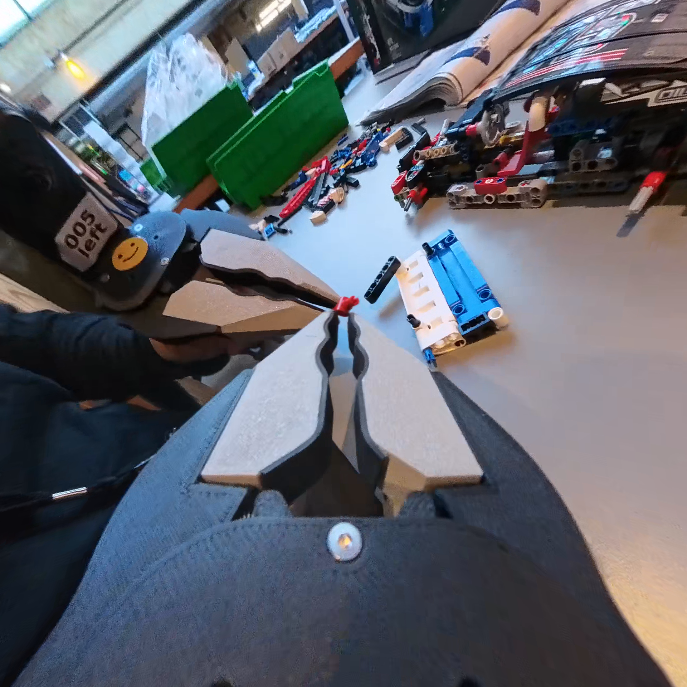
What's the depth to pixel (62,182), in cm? about 14.7 centimeters
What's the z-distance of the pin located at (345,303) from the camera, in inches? about 5.9 inches
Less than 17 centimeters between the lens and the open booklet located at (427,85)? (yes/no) no
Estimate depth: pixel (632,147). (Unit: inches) about 6.1 inches
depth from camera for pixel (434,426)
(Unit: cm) about 7.6 centimeters
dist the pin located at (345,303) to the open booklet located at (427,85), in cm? about 38.6 centimeters
